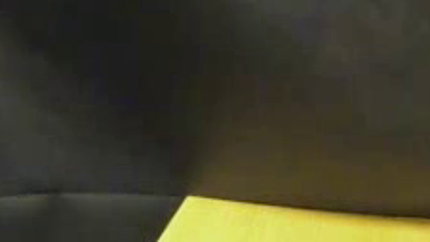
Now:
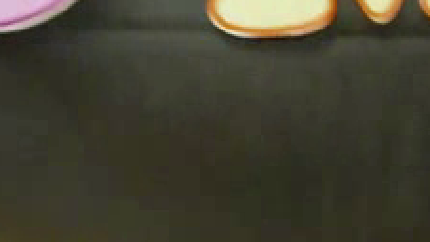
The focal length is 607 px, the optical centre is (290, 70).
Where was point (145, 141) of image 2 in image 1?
out of view
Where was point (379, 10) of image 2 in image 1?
out of view
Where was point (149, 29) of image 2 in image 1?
out of view
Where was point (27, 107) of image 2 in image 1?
[421, 5]
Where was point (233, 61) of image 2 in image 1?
out of view
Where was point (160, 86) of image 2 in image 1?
out of view
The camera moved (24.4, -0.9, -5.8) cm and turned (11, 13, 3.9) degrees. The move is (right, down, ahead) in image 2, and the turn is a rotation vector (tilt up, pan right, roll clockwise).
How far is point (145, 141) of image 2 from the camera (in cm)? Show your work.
In image 1: out of view, so can't triangulate
Depth ≈ 55.8 cm
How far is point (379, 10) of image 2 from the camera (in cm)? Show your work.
In image 1: out of view, so can't triangulate
Depth ≈ 54.9 cm
